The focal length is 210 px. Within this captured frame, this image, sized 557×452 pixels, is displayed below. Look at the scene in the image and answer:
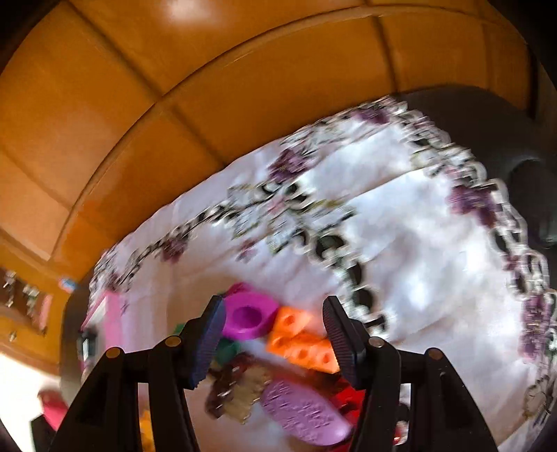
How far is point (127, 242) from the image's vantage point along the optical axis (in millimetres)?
402

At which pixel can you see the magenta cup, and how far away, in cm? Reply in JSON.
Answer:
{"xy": [247, 316], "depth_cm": 17.7}

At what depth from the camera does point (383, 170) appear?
0.654ft

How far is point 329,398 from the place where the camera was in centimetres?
11.2

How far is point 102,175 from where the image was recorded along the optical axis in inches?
12.98

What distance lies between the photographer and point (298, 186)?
24.2 centimetres

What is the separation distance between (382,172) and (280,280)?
155mm

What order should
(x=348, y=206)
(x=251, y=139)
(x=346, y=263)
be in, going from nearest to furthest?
1. (x=346, y=263)
2. (x=348, y=206)
3. (x=251, y=139)

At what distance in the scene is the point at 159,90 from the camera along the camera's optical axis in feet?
0.795

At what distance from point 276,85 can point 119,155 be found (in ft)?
1.046

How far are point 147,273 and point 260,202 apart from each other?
0.220m

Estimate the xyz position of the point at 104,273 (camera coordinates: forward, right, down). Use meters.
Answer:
(0.413, -0.430, 0.078)

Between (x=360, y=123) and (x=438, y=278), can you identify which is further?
(x=360, y=123)

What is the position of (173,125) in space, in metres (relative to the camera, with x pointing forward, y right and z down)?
(0.301, -0.175, -0.204)

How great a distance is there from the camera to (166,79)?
0.230 m

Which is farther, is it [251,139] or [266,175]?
[251,139]

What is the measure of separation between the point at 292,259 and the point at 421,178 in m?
0.159

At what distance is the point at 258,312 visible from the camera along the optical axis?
0.172 meters
